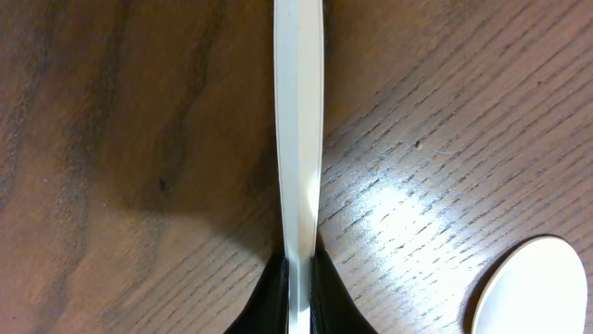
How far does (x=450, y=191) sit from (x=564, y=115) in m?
0.033

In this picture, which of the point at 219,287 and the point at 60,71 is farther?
the point at 219,287

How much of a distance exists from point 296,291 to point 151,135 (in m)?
0.064

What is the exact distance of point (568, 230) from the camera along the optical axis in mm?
91

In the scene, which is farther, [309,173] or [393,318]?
[393,318]

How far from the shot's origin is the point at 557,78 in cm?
7.2

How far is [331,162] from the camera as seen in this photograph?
81 mm

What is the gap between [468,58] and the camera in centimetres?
7.0

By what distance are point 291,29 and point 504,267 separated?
9.6cm

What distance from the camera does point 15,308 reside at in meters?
0.106

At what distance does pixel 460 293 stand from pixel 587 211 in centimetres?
4.5

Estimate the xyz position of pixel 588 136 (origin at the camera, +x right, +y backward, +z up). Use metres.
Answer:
(0.077, -0.078, 0.008)

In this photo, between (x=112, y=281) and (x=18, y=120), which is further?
(x=112, y=281)

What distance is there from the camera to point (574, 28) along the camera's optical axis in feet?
0.220

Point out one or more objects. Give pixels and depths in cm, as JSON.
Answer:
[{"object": "white spoon", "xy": [298, 131], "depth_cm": 7.7}]

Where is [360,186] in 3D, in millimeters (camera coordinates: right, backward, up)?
(19, -84, -6)

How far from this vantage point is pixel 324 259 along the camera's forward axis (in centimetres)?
8.5

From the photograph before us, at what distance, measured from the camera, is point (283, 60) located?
0.230 feet
